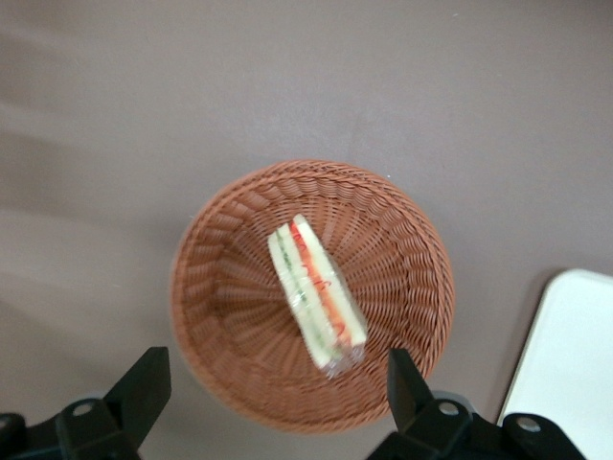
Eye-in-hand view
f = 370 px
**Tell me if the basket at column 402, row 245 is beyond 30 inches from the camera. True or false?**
False.

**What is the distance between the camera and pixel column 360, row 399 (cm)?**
41.2 centimeters.

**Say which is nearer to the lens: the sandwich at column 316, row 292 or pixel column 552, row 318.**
The sandwich at column 316, row 292.

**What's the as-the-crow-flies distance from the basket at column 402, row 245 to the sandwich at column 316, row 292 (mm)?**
123 millimeters.

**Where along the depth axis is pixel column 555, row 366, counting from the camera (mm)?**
439 millimeters.

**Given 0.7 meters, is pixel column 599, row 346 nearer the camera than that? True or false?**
True.

